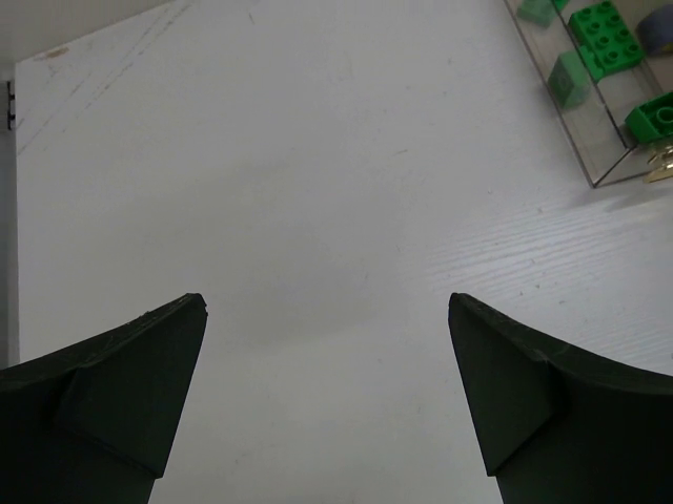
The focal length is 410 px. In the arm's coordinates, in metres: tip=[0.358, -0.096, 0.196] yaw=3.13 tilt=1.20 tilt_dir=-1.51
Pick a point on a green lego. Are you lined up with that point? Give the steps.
Green lego: at (599, 28)
Where the gripper would land, going straight down: (378, 347)
Gap right in the picture ≈ 0.197 m
Gap up in the picture ≈ 0.251 m
Picture right, in the arm's axes = (cos(yaw), sin(yaw)) = (cos(3.13), sin(3.13)) = (-1.000, 0.012)
Picture up, in the arm's axes = (-sin(yaw), cos(yaw)) = (-0.012, -1.000)
Move = gap right × picture right + gap up × picture up = 0.197 × (-1.000, 0.012) + 0.251 × (-0.012, -1.000) = (-0.200, -0.249) m
New position = tip + move = (0.358, -0.096) + (-0.200, -0.249) = (0.158, -0.345) m
Length of the move = √((-0.200)² + (-0.249)²) = 0.319 m
Lined up (within 0.02 m)? 0.319 ≥ 0.02, so no
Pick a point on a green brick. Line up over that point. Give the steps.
Green brick: at (569, 81)
Where the gripper would land, going straight down: (378, 347)
Gap right in the picture ≈ 0.159 m
Gap up in the picture ≈ 0.192 m
Picture right, in the arm's axes = (cos(yaw), sin(yaw)) = (cos(3.13), sin(3.13)) = (-1.000, 0.012)
Picture up, in the arm's axes = (-sin(yaw), cos(yaw)) = (-0.012, -1.000)
Move = gap right × picture right + gap up × picture up = 0.159 × (-1.000, 0.012) + 0.192 × (-0.012, -1.000) = (-0.161, -0.190) m
New position = tip + move = (0.358, -0.096) + (-0.161, -0.190) = (0.197, -0.286) m
Length of the move = √((-0.161)² + (-0.190)²) = 0.249 m
Lined up already (within 0.02 m)? 0.249 ≥ 0.02, so no
